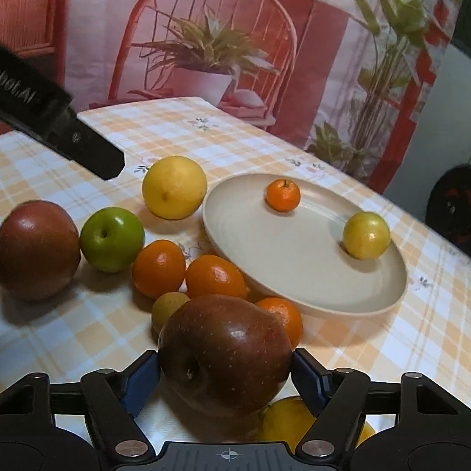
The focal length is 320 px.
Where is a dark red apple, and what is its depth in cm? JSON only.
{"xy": [224, 353], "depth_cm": 11.5}
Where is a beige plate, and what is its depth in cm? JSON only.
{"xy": [293, 255], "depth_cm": 27.3}
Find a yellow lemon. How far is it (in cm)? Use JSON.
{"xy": [286, 420], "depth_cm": 12.4}
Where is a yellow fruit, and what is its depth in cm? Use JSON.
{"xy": [175, 184], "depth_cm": 24.4}
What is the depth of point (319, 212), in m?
0.33
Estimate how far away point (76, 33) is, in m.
0.46
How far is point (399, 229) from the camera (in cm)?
37.6
